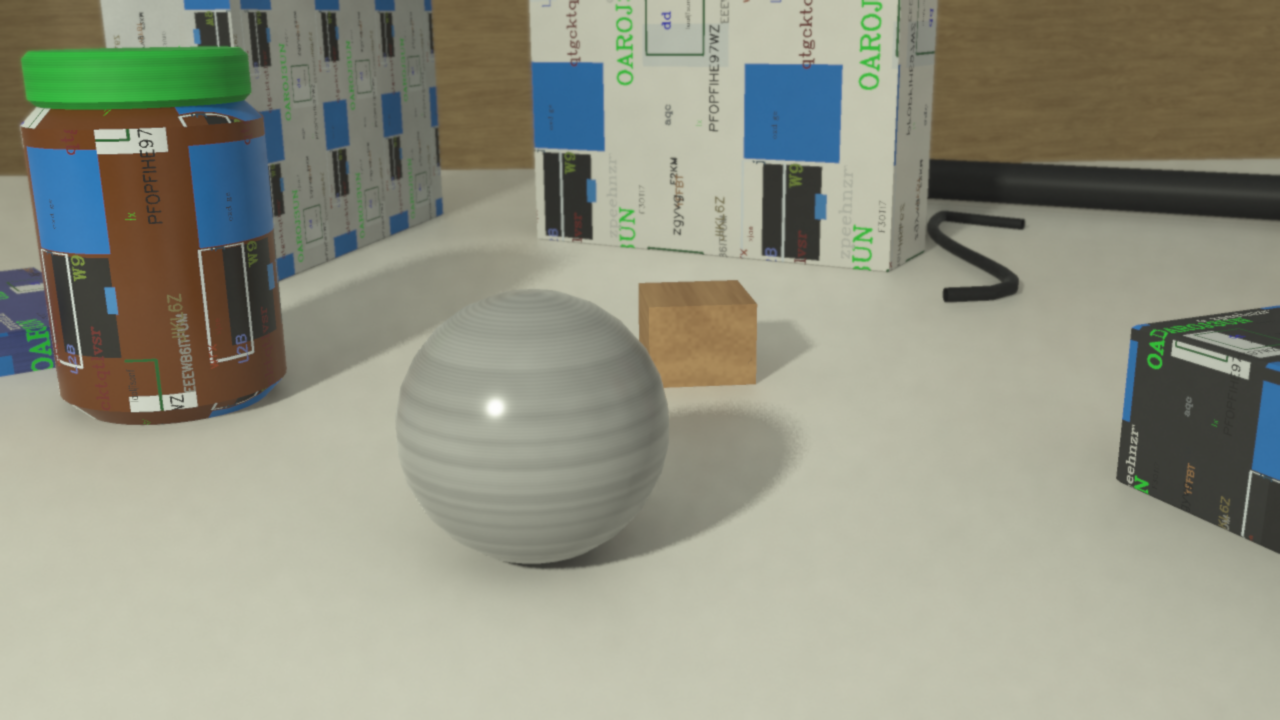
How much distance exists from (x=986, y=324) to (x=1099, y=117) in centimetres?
420.4

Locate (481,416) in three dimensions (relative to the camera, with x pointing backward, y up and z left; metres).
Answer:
(-0.229, -0.011, 0.030)

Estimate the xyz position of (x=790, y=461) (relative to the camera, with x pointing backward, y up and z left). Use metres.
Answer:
(-0.316, -0.026, -0.039)

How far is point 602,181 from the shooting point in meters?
0.61

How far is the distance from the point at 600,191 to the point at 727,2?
0.376 feet

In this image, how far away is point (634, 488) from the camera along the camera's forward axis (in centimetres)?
24.2

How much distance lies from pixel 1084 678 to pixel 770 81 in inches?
15.25

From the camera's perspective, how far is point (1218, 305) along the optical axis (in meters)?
0.48

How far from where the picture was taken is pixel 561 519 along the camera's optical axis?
0.23 meters

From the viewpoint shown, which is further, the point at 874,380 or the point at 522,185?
the point at 522,185

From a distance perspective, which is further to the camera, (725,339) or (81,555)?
(725,339)

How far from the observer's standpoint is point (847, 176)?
545 millimetres

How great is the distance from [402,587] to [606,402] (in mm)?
59

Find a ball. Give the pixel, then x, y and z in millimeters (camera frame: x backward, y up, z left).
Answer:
(532, 426), at (-228, -13, 20)

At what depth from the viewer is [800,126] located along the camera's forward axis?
0.55m

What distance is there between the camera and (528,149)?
352.9 cm

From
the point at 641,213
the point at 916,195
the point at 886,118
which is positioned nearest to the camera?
the point at 886,118

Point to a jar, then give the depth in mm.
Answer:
(154,231), 331 mm

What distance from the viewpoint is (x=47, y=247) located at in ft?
1.11
